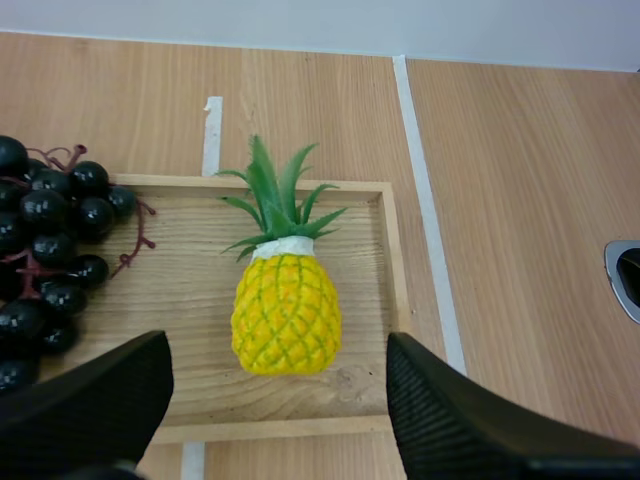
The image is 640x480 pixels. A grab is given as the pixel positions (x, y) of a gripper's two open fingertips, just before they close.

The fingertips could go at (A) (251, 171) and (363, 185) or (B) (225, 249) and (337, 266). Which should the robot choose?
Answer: B

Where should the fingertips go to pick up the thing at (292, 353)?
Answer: [[218, 260], [340, 265]]

